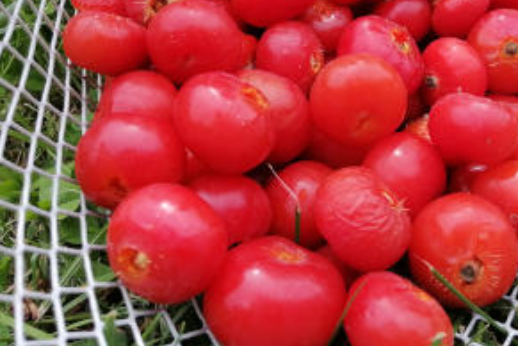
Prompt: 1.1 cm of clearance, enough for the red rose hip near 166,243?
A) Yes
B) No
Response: B) No

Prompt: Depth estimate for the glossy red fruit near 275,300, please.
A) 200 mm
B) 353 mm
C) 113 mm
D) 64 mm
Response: A) 200 mm

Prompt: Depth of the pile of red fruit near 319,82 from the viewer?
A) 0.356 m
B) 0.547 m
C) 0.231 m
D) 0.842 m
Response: C) 0.231 m

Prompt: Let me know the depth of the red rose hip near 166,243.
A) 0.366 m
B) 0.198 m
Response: B) 0.198 m

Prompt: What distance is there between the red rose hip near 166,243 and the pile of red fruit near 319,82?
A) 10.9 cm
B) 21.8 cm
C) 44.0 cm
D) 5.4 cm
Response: D) 5.4 cm

